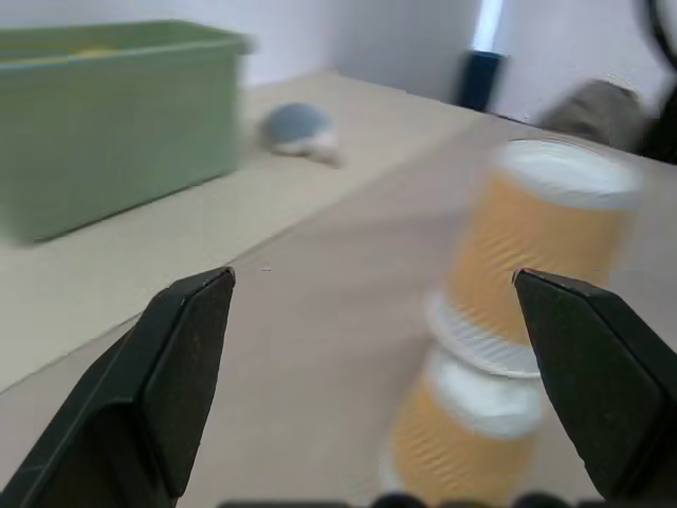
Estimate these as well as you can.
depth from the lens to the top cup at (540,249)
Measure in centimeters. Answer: approx. 14.5 cm
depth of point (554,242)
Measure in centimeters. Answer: approx. 14.3 cm
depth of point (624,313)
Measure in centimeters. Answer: approx. 7.3 cm
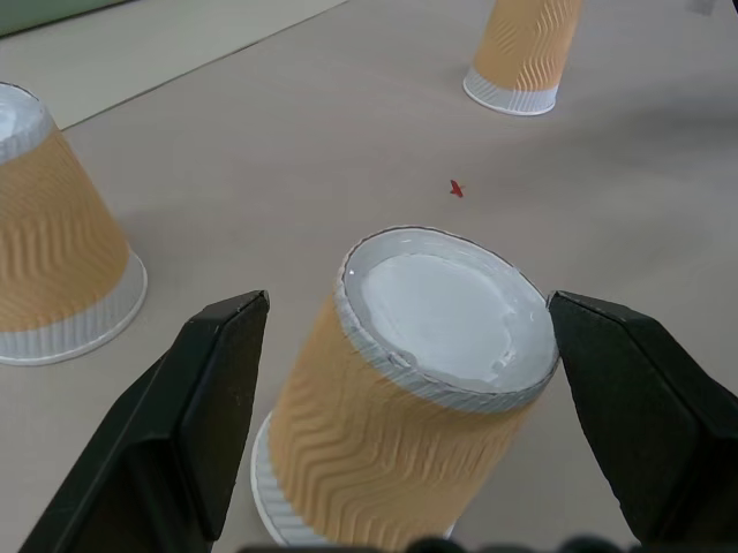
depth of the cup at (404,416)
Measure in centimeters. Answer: approx. 8.9 cm
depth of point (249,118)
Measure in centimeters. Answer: approx. 30.2 cm
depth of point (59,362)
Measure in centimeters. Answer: approx. 17.7 cm
